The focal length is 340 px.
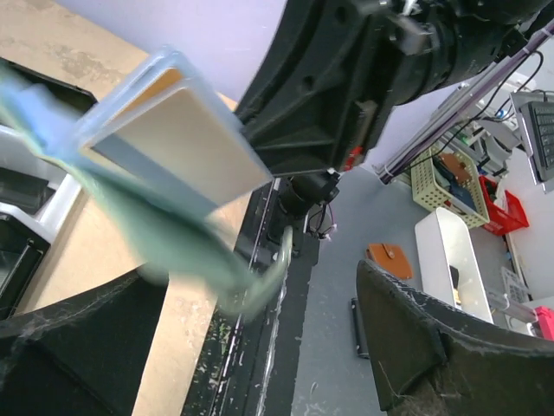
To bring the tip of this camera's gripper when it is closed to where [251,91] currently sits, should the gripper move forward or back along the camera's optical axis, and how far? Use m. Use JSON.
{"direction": "forward", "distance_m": 0.036}

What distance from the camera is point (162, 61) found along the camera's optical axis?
135mm

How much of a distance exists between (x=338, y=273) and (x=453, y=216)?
36.9cm

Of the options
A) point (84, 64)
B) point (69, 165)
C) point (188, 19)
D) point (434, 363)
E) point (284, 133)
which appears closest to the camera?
point (434, 363)

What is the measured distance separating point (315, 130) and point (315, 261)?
18.65 inches

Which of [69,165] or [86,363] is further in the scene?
[69,165]

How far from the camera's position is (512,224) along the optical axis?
2.78 m

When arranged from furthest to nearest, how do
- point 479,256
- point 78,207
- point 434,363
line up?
point 479,256, point 78,207, point 434,363

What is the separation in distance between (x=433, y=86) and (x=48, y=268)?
48.3cm

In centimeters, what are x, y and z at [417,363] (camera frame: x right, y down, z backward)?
(3.4, 3.8, -8.4)

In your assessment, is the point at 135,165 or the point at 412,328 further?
the point at 135,165

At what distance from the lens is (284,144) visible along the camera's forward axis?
7.60 inches

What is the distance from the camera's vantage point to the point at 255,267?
58.8cm

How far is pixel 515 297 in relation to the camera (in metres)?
2.42

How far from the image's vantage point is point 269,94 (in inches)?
7.14

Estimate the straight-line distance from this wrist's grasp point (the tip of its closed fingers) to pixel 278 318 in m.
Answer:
0.42

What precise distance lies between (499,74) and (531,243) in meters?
2.59

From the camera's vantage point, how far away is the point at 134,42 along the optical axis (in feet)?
2.60

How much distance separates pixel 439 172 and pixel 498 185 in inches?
92.28

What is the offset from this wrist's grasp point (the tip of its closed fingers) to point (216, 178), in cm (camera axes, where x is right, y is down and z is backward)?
(-2.8, -4.3, -4.3)

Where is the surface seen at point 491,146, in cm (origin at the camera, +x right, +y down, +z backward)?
(82.9, -25.6, -131.6)

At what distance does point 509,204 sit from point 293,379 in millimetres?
3046

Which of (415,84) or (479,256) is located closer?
(415,84)

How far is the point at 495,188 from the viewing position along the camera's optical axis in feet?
9.10

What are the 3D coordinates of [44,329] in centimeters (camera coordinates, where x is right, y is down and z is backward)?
(-5.0, 2.5, -7.1)

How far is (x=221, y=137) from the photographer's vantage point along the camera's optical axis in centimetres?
17.3

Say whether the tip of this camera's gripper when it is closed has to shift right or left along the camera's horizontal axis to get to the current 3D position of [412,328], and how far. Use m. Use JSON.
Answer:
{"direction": "right", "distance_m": 0.043}
